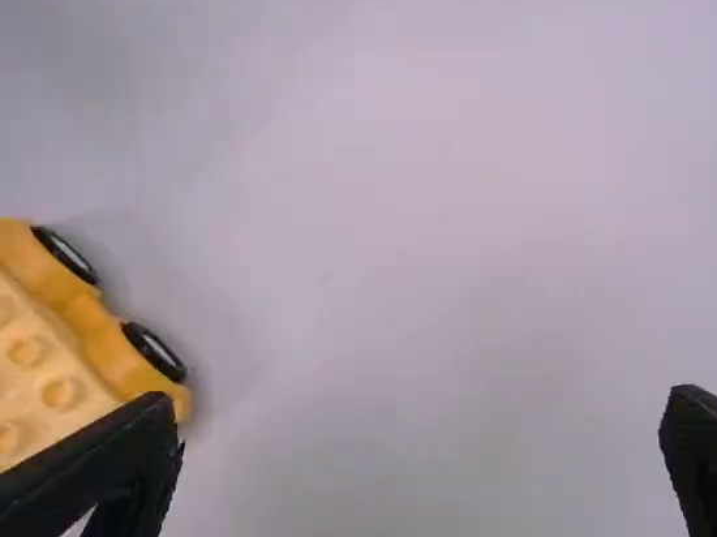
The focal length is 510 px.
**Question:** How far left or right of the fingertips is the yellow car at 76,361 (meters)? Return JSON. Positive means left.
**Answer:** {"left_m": 0.099}

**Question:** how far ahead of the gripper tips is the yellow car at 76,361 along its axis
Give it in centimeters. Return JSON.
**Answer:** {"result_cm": 4.3}

